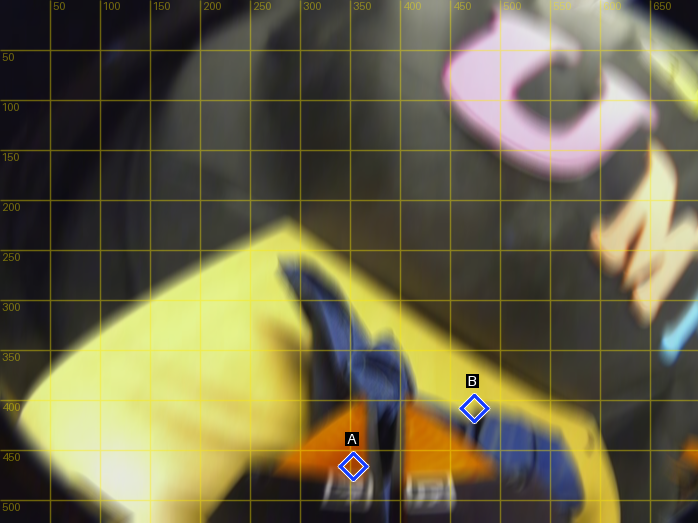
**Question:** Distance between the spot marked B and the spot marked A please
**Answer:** 380 millimetres

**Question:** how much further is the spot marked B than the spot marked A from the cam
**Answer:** 276 millimetres

